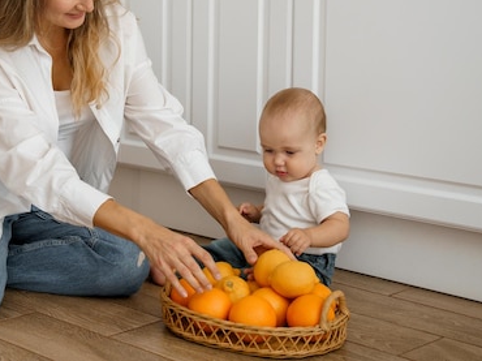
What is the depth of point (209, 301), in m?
2.117
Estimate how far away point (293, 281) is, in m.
2.104
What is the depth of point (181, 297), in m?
2.201
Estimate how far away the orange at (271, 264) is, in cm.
215.8
